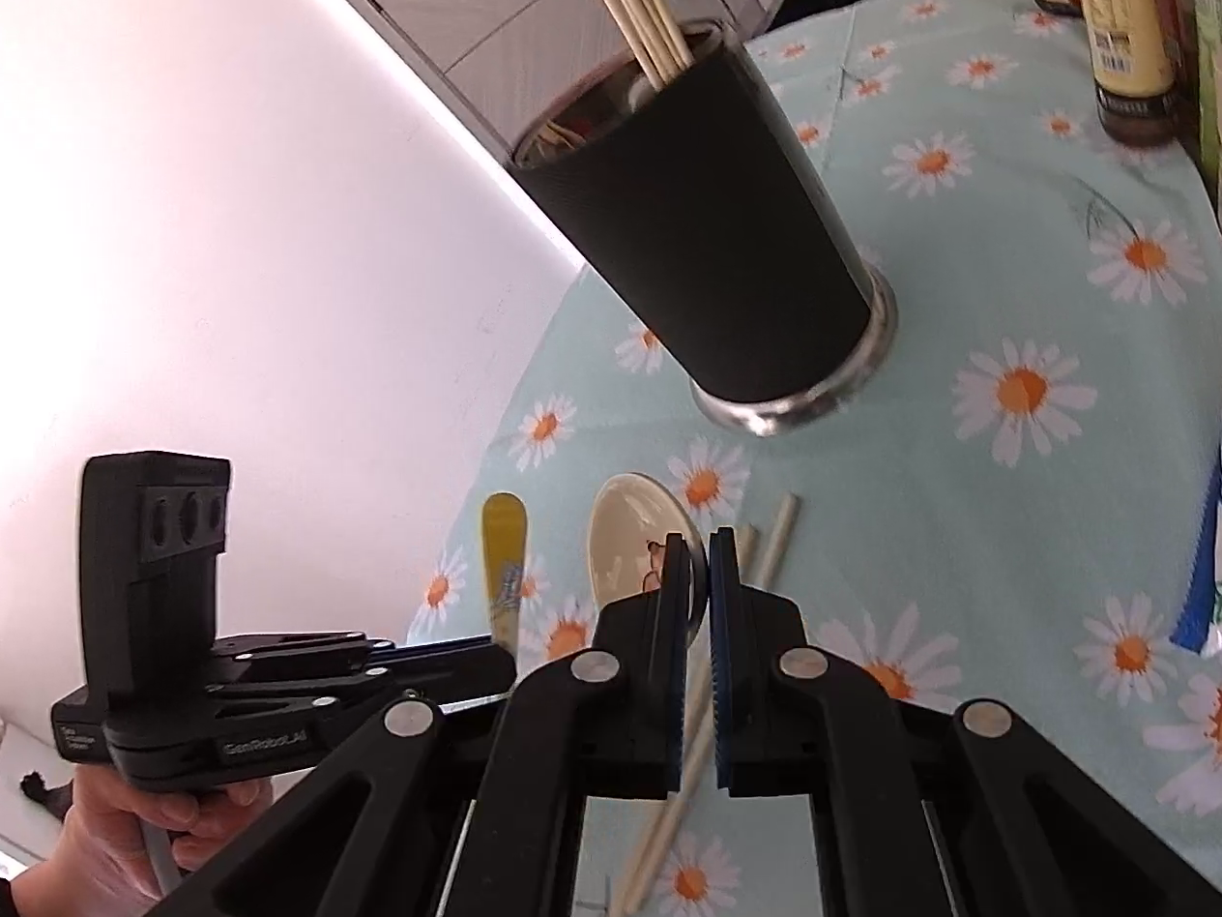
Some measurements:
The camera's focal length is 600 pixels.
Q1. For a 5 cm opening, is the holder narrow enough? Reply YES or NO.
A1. NO

